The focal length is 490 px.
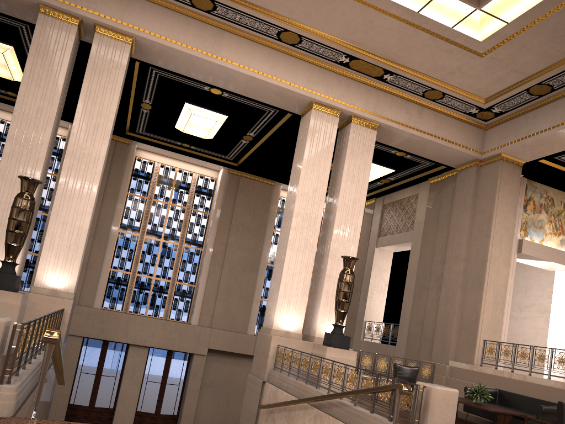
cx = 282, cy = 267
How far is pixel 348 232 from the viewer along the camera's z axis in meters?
11.3

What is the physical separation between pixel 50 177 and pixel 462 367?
1371cm

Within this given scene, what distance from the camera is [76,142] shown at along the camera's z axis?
30.7 ft

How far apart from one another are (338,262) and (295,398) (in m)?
3.75

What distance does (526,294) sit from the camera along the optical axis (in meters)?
17.4

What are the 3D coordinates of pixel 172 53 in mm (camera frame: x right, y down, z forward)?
(-2290, -4484, 10165)

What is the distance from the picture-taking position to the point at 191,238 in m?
17.4

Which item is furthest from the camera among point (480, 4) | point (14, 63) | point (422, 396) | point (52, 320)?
point (14, 63)

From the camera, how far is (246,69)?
10.5 metres

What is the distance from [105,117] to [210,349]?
956 cm

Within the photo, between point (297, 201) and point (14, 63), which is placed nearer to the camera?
point (297, 201)

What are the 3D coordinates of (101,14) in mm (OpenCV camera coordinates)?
(-3533, -4932, 9474)

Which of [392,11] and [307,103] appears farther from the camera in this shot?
[307,103]

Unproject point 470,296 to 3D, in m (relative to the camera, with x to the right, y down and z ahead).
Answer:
(4.68, 0.72, 12.10)

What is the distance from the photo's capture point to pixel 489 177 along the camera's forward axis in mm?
12374

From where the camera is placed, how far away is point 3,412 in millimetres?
4117

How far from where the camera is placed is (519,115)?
11.7m

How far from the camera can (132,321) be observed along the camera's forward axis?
51.2ft

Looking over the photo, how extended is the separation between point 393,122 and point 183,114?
5.72 metres

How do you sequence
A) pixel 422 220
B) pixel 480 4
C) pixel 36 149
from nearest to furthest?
1. pixel 480 4
2. pixel 36 149
3. pixel 422 220

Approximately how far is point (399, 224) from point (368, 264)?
1.97 m

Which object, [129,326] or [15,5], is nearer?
[15,5]

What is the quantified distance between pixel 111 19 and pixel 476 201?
947cm
